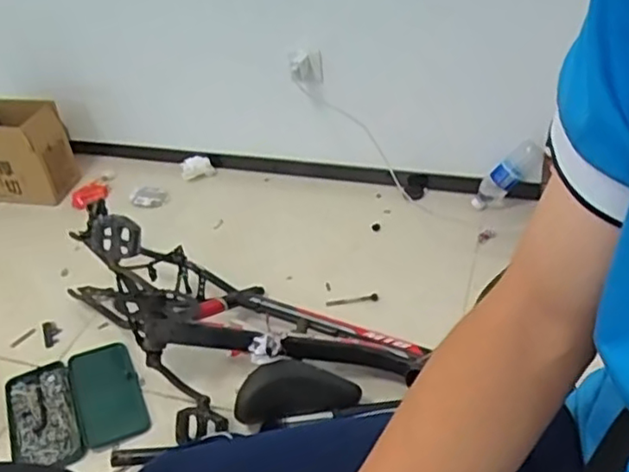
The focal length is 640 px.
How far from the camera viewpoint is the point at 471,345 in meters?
0.36

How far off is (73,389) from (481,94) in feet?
5.05

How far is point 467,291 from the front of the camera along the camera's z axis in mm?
1450

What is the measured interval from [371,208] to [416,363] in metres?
0.62

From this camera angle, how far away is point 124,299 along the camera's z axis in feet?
3.94

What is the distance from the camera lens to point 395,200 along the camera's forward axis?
171.9 centimetres

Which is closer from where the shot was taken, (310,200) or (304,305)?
(304,305)

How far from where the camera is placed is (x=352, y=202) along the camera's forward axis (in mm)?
1748

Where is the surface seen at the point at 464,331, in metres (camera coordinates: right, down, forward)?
(0.087, 0.055, 0.370)

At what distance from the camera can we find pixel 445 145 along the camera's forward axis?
2064 mm

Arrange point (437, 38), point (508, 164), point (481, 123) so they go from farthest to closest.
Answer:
point (481, 123)
point (437, 38)
point (508, 164)

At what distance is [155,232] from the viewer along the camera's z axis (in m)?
1.66

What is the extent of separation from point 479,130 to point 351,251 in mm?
832

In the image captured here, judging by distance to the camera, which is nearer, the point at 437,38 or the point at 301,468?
the point at 301,468

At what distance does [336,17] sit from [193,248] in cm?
70.3

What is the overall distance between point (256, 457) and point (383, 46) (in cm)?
148.9

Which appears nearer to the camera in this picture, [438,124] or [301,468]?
[301,468]

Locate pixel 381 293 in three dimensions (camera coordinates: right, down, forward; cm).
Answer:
(15.1, 13.0, 144.2)

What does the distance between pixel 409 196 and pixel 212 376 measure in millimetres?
725

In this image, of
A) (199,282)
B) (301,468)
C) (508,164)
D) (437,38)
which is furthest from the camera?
(437,38)

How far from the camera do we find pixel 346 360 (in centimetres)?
119.3

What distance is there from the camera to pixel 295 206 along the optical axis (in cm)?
175.0

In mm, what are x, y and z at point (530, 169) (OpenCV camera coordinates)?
(526, -163, 1555)
